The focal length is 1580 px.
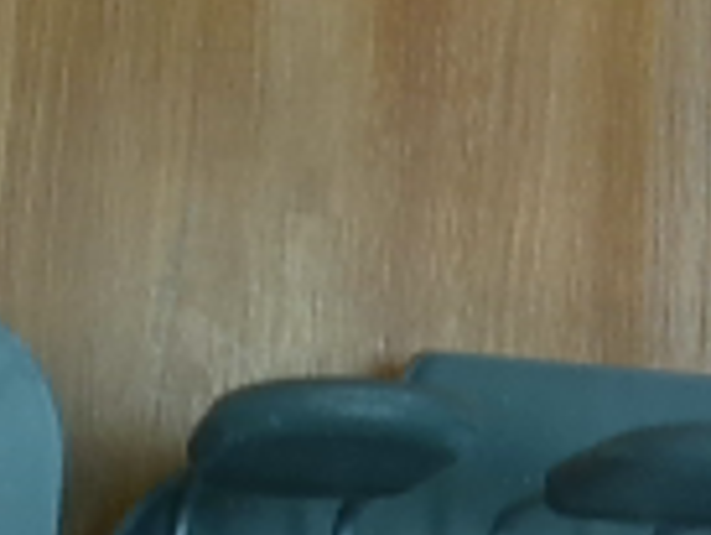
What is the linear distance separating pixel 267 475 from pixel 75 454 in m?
0.105

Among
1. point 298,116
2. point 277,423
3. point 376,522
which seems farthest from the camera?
point 298,116

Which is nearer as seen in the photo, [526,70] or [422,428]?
[422,428]

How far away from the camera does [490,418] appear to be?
33.9 cm

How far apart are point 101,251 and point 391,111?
74 mm

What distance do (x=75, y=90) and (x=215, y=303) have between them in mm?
57

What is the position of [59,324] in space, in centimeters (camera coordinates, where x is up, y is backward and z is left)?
(-1.2, -34.3, 6.5)

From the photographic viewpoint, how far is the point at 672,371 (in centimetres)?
36.9

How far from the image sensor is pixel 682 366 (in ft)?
1.214

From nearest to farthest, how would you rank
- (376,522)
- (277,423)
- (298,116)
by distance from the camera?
(277,423), (376,522), (298,116)

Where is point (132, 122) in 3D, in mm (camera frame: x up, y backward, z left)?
(33, -352, 50)

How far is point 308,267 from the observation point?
0.356 meters

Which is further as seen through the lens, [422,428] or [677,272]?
[677,272]

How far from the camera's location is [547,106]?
1.221 feet

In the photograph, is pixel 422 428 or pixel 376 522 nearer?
pixel 422 428

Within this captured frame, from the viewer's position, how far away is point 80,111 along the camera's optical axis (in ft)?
1.150

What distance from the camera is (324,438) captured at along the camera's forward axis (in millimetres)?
220

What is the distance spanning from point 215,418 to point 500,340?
14.8 centimetres

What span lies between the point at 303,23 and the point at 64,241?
0.074m

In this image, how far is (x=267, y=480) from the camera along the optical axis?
0.814 ft

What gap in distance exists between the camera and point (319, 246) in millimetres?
357

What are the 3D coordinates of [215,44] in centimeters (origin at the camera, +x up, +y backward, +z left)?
(5.1, -35.9, 3.2)

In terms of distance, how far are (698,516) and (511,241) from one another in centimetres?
11.8
